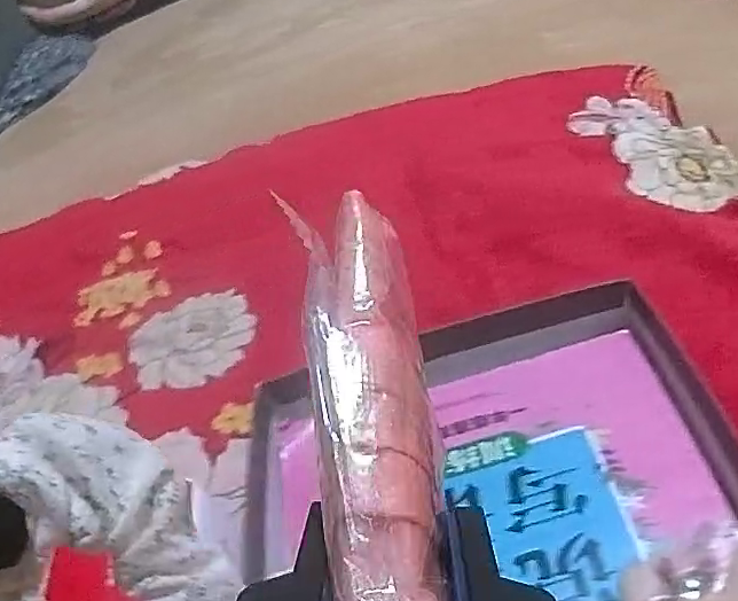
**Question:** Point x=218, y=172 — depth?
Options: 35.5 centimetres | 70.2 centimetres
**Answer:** 70.2 centimetres

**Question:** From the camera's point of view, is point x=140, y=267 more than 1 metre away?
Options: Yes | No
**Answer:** No

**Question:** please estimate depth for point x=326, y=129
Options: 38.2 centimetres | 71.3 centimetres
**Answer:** 71.3 centimetres

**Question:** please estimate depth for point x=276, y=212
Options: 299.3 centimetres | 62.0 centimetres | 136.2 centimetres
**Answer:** 62.0 centimetres

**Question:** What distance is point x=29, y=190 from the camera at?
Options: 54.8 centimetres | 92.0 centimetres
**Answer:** 92.0 centimetres

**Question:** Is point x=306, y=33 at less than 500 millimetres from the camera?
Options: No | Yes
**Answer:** No

